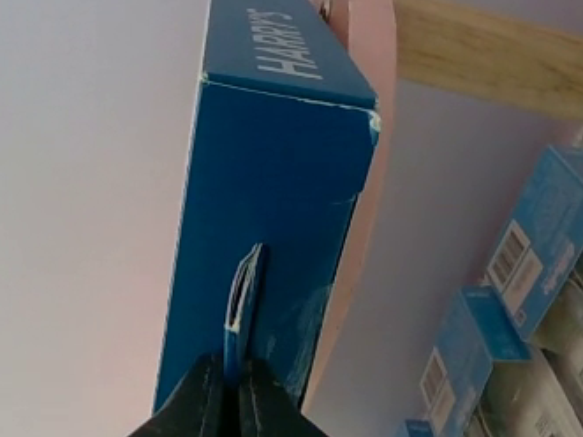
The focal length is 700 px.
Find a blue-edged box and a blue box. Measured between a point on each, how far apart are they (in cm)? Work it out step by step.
Blue-edged box: at (568, 194), depth: about 32.8 cm
Blue box: at (286, 120), depth: about 11.4 cm
Offset across the image: about 15.1 cm
Depth offset = 32.8 - 11.4 = 21.4 cm
Distance = sqrt(offset across the image^2 + depth offset^2) = sqrt(15.1^2 + 21.4^2) = 26.2 cm
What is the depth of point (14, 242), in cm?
40.9
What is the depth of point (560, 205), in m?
0.332
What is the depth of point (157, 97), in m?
0.370
